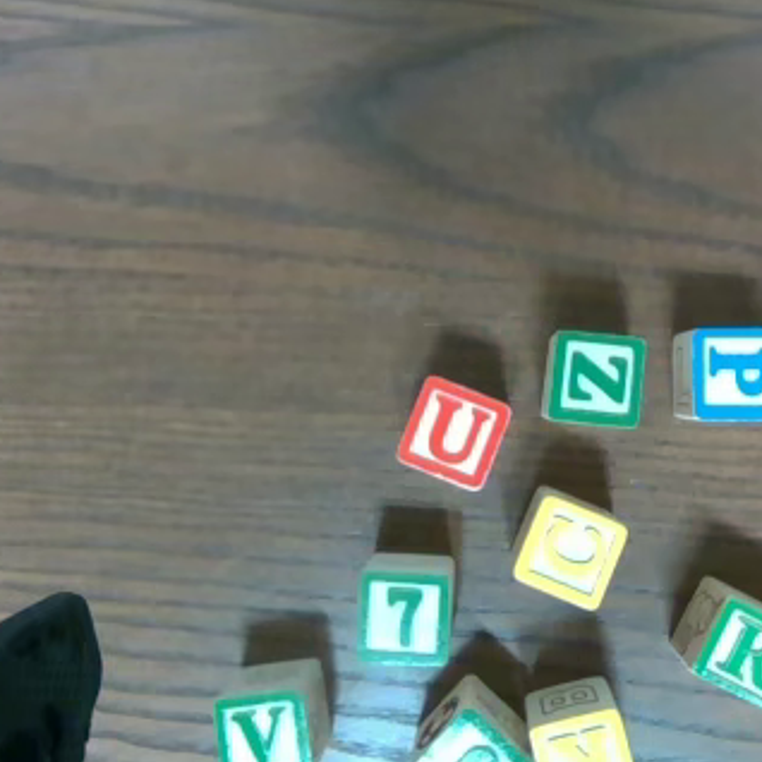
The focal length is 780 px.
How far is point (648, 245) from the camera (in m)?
0.29
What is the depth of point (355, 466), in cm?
28.7
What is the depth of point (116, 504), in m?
0.29
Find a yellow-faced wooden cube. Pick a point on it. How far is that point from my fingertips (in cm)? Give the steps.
Where the fingertips would meet: at (459, 640), depth ≈ 9.5 cm
Yellow-faced wooden cube: at (571, 540), depth ≈ 25.4 cm
Ahead = object depth - fingertip depth = 25.4 - 9.5 = 15.9 cm
Right of the fingertips ≈ 3.5 cm
Down from the fingertips ≈ 2.3 cm
Distance = √(ahead² + right² + down²) = √(15.9² + 3.5² + 2.3²) = 16.4 cm
